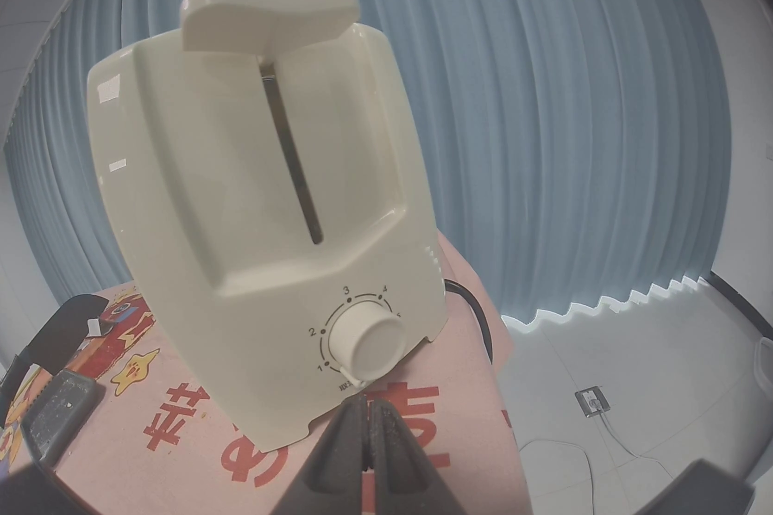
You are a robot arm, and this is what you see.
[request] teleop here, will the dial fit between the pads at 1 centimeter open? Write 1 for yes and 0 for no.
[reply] 0
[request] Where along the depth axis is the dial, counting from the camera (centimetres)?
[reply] Around 8.1 centimeters
